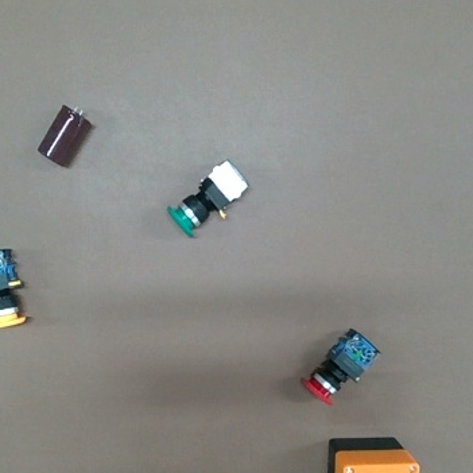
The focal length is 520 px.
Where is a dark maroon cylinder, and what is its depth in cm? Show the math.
Location: (69, 130)
Endpoints: (52, 159), (79, 112)
Size in the image = sqrt((79 - 52)^2 + (159 - 112)^2) = 54 px
True size: about 5.1 cm
Depth = focal length * true size / size in the image = 520 * 5.1 / 54 = 49.1 cm
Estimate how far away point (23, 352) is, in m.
0.561
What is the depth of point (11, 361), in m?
0.563
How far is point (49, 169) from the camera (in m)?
0.526
